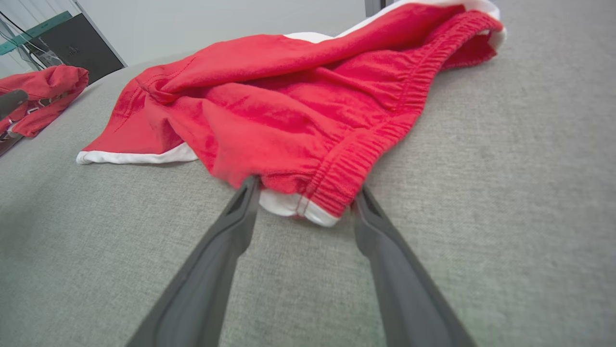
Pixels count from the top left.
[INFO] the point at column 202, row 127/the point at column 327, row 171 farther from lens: the point at column 202, row 127
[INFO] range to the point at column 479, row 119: 13 centimeters
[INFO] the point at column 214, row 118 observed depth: 16 centimeters
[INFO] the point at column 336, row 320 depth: 10 centimeters
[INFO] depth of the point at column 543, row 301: 8 centimeters
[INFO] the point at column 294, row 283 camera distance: 11 centimeters
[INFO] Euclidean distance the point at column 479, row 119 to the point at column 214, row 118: 16 centimeters
